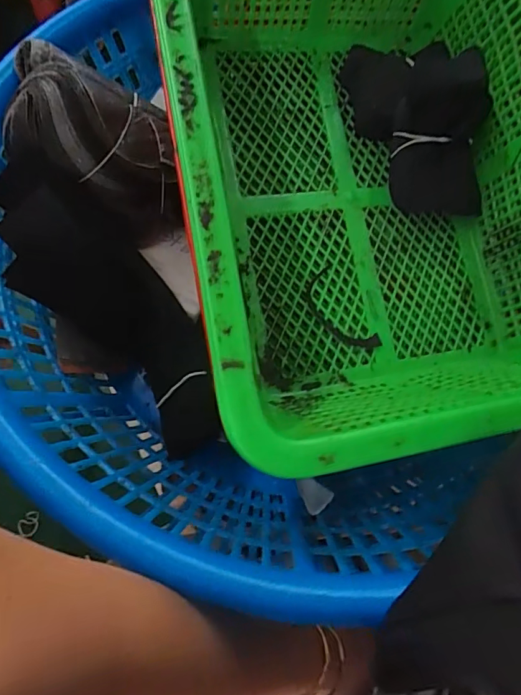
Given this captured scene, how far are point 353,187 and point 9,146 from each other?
0.892ft

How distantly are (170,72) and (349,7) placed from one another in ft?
0.823

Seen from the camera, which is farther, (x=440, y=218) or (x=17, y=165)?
(x=440, y=218)

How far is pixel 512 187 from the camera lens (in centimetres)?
37.2

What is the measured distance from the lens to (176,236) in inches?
15.61

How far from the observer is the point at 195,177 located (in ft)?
0.783

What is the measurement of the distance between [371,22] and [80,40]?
0.262 meters

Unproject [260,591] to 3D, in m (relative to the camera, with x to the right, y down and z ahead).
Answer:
(0.000, 0.119, 0.225)

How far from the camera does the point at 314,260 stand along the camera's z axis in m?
0.378

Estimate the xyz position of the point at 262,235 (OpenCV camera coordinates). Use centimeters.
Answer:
(0.1, -9.1, 37.3)

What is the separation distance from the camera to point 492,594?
12.3 centimetres

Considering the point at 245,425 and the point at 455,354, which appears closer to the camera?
the point at 245,425

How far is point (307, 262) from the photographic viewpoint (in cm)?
37.6

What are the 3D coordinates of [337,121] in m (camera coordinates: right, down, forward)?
(0.068, -0.200, 0.409)

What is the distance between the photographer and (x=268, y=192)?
0.384m

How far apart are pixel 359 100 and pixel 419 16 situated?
10.9 centimetres

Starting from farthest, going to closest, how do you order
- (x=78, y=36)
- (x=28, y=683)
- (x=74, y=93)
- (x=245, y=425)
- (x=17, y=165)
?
1. (x=78, y=36)
2. (x=17, y=165)
3. (x=74, y=93)
4. (x=245, y=425)
5. (x=28, y=683)

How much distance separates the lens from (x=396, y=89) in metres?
0.370

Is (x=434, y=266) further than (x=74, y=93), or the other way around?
(x=434, y=266)

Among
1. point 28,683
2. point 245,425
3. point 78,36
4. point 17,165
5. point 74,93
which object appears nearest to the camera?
point 28,683

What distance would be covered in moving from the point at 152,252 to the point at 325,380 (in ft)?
0.581

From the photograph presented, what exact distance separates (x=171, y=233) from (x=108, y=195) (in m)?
0.061

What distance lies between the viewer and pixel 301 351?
0.360 m
